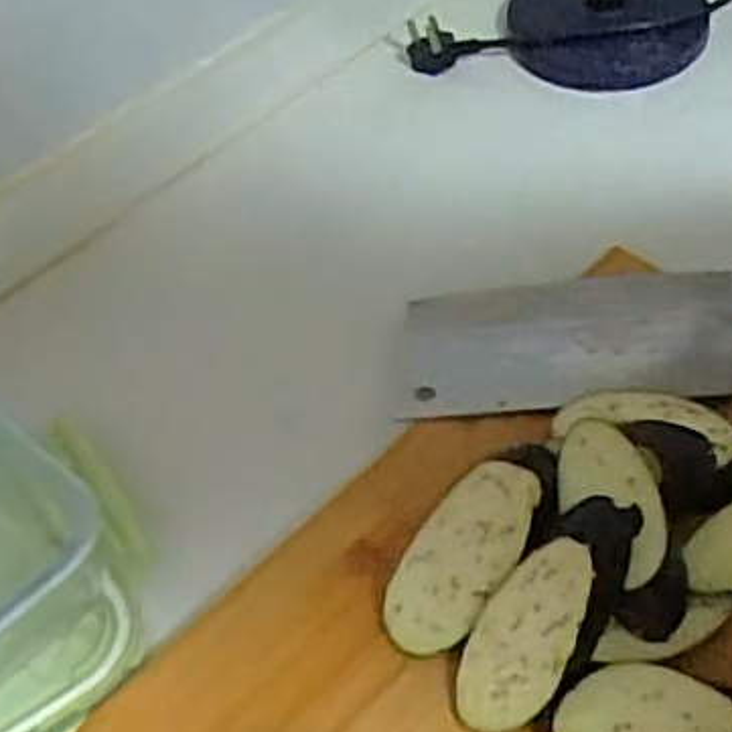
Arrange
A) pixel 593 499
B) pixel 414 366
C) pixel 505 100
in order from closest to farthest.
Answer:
pixel 593 499 < pixel 414 366 < pixel 505 100

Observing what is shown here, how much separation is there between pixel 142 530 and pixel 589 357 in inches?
9.56

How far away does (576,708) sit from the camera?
478 millimetres

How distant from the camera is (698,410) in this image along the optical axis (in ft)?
1.825

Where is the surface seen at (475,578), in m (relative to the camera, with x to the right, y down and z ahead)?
(0.051, 0.095, 0.517)

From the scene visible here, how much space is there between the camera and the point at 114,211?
2.438 feet

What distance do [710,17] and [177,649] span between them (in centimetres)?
53.9

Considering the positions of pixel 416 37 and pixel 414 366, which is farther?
pixel 416 37

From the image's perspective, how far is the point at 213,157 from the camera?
30.43 inches

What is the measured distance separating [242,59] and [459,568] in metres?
0.421

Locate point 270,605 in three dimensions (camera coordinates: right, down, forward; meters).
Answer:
(-0.041, 0.111, 0.557)

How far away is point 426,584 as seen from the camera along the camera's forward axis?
20.76 inches

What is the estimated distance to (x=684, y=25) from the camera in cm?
76.9

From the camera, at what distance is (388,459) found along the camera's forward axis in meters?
0.589

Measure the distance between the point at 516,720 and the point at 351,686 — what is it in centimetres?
7.8

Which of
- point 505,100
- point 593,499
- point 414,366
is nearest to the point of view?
point 593,499

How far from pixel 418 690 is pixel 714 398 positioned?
207 mm

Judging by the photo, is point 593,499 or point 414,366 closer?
point 593,499

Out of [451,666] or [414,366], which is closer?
[451,666]

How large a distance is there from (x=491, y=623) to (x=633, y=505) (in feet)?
0.264

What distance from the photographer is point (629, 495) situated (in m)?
0.503

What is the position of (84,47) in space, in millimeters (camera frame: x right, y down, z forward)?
(-164, -191, 717)

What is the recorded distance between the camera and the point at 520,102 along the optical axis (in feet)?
2.551
